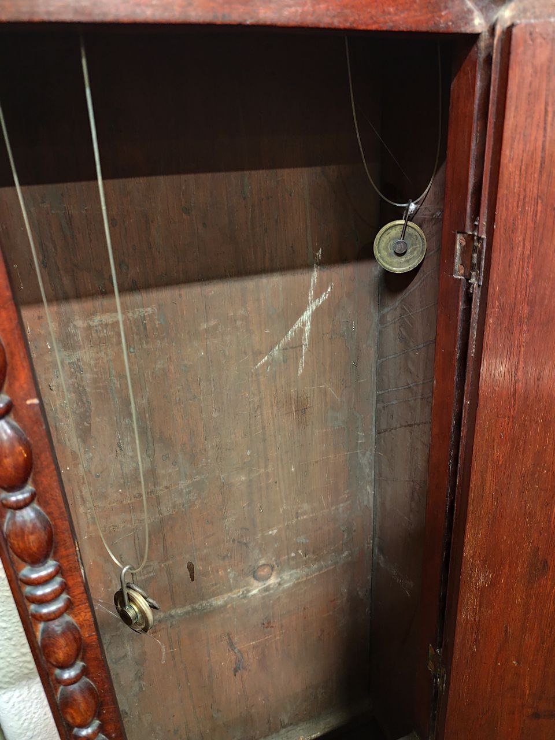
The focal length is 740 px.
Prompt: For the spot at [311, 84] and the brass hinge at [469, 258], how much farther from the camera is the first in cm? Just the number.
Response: 10.5

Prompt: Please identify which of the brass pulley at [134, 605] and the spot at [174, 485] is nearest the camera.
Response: brass pulley at [134, 605]

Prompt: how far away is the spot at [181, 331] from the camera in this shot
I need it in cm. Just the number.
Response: 76.9

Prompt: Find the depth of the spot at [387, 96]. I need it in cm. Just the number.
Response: 77.3

